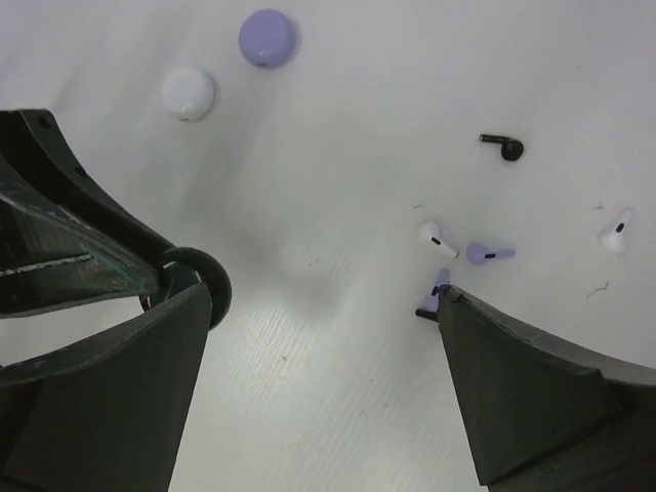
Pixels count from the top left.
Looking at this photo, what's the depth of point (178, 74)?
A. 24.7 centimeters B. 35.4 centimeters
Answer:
B. 35.4 centimeters
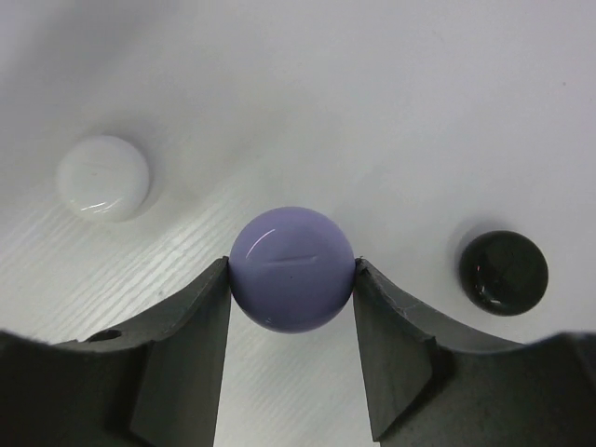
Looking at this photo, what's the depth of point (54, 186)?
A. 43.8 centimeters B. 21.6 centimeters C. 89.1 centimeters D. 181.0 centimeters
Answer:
B. 21.6 centimeters
